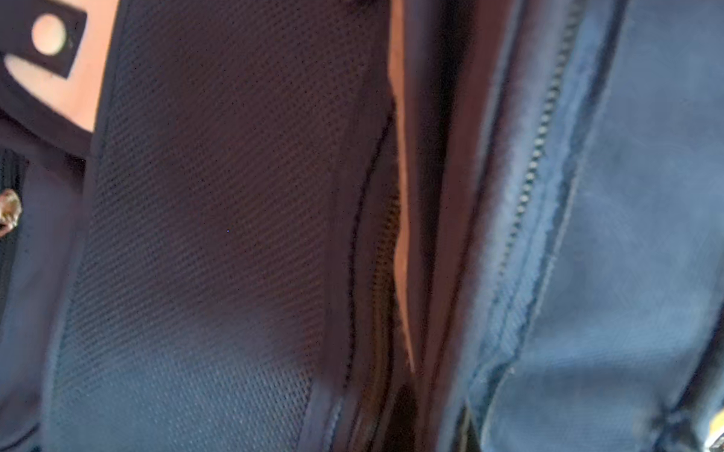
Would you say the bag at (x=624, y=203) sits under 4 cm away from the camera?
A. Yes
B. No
B.

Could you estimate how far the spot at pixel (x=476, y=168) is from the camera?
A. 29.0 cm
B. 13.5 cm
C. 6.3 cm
C.

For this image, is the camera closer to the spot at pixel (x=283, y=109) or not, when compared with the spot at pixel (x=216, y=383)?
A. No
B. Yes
B.

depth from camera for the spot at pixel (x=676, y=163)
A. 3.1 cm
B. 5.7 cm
B.

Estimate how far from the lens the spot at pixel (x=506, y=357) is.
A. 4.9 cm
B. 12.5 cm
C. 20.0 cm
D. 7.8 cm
D.

